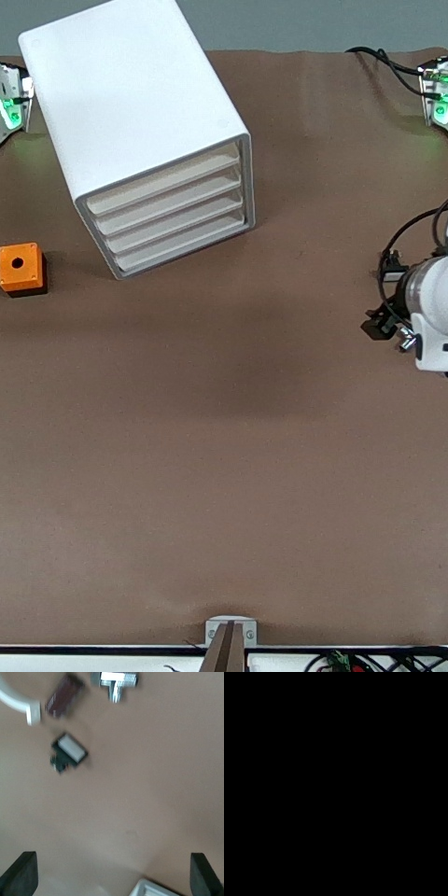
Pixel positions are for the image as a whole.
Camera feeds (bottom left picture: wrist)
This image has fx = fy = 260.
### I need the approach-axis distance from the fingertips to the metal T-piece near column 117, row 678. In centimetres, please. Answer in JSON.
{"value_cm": 16.6}

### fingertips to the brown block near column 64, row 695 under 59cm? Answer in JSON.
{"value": true}

